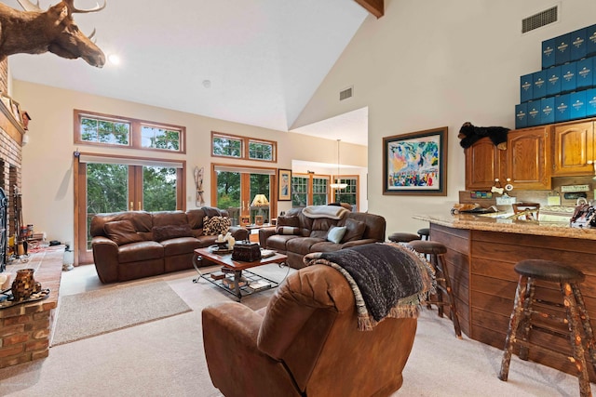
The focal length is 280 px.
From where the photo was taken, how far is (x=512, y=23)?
363 cm

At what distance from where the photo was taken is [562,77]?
117 inches

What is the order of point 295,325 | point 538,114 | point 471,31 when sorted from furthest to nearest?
point 471,31 → point 538,114 → point 295,325

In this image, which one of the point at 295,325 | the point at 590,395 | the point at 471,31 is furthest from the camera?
the point at 471,31

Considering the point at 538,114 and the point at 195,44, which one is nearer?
the point at 538,114

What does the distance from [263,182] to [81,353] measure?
18.2 ft

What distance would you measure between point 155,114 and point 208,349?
212 inches

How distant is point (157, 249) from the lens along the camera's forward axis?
14.1 feet

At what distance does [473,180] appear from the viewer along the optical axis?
3787mm

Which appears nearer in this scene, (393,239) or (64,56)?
(64,56)

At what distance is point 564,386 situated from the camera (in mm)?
1836

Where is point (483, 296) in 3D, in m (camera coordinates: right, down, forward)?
(1.58, 0.83, 2.35)

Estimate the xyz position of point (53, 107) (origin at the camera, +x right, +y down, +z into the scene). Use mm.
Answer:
(-4127, -1541, 4684)

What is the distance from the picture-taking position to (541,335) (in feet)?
6.82

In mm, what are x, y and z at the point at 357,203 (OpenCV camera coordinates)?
(2205, 174, 10344)

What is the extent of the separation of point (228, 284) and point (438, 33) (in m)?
4.90

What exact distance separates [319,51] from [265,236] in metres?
3.92

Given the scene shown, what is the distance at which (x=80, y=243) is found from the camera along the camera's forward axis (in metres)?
4.98

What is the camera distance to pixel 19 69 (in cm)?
427

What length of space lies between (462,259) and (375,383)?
152 cm

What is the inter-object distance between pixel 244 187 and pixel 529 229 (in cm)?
598

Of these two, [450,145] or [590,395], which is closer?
[590,395]

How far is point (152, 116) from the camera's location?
5.65m
